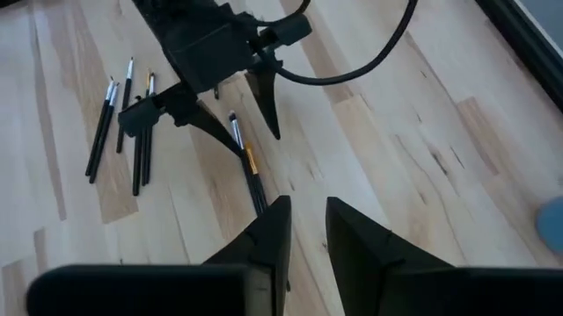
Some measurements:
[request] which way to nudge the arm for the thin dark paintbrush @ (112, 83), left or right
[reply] left
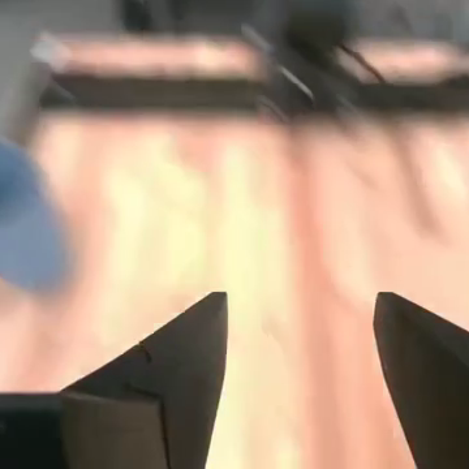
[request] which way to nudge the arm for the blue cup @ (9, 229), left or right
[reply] left
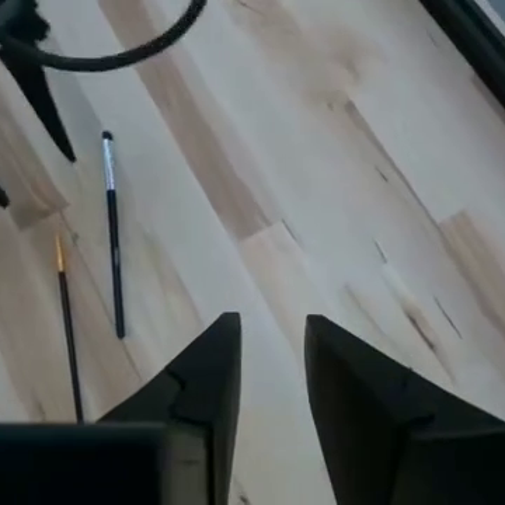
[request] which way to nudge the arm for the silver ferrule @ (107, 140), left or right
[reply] left
